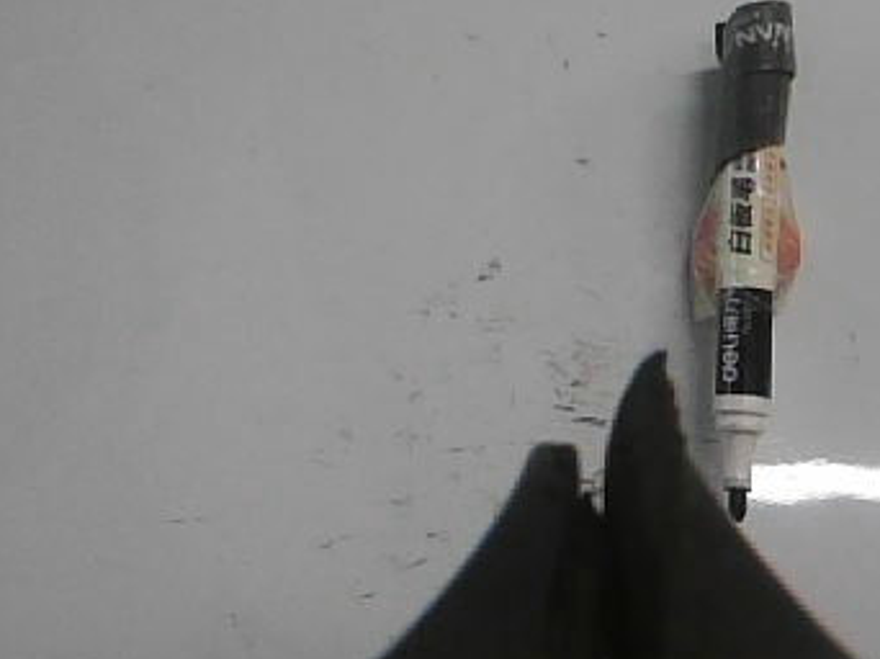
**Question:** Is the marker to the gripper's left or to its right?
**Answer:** right

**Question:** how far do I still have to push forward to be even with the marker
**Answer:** around 208 mm

